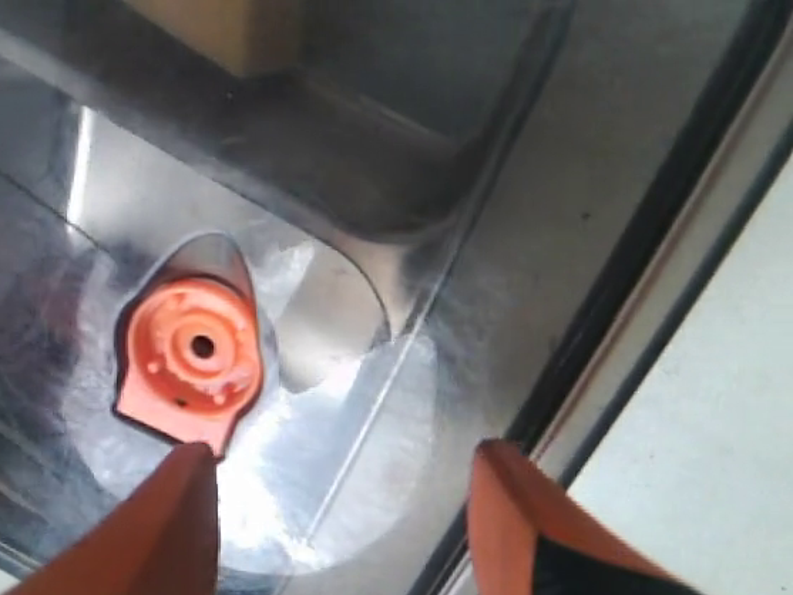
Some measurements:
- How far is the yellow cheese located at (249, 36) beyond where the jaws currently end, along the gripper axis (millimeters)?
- 99 millimeters more.
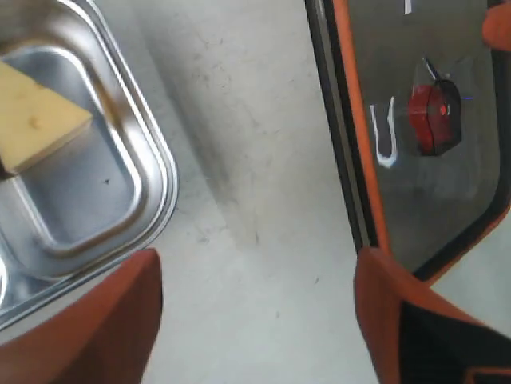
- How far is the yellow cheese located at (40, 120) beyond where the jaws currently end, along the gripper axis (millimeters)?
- 107 millimeters more.
